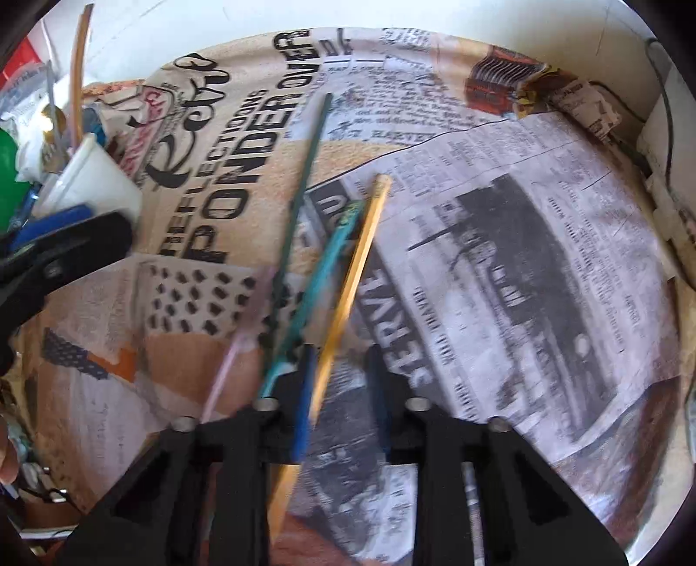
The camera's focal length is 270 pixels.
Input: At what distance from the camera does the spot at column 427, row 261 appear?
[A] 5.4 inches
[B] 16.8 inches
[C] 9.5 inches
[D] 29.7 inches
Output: A
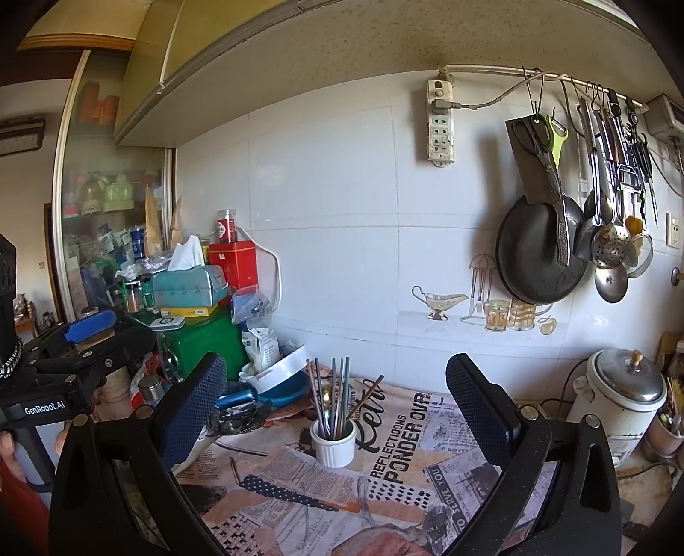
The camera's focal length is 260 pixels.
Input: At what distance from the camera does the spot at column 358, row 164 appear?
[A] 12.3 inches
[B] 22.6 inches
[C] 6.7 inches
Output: B
